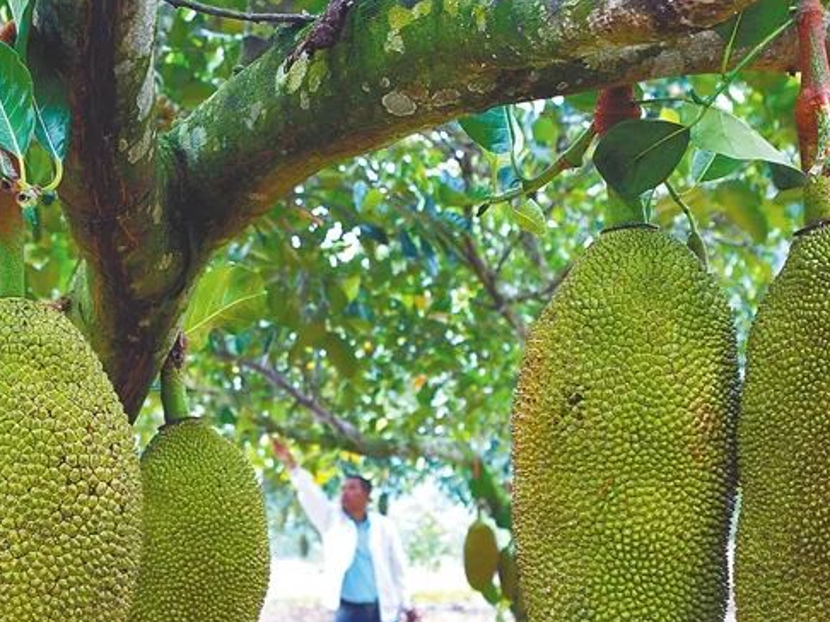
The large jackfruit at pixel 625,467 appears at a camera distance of 5 ft.
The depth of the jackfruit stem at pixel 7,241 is 6 ft.
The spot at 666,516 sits 5 ft from the camera.
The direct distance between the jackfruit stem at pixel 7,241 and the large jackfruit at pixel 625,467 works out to 2 ft.
